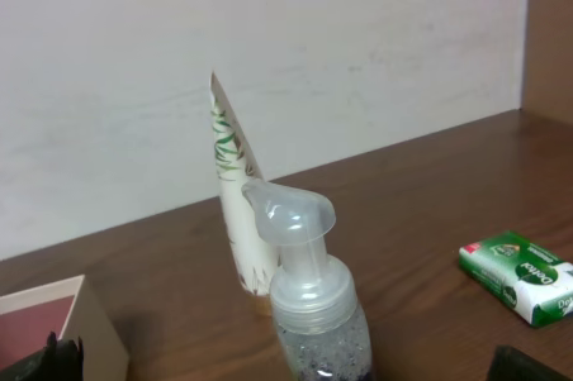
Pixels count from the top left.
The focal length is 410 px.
Would it be incorrect to say the pump bottle at (311, 318) sits farther from the lens than the green packet at (530, 281)?
=> yes
If the items were listed from top to bottom as they appear in the image, would the white tube come before the green packet at (530, 281)?
=> yes
If an outpainting tool extended the scene outward past the white tube, away from the green packet at (530, 281), which border would grow, right or left?
=> left
In a mirror-image copy of this picture, where would the green packet at (530, 281) be relative to the white tube: right or left?
=> left
If this photo were flipped upside down, would the pump bottle at (311, 318) appear below the white tube?
=> no
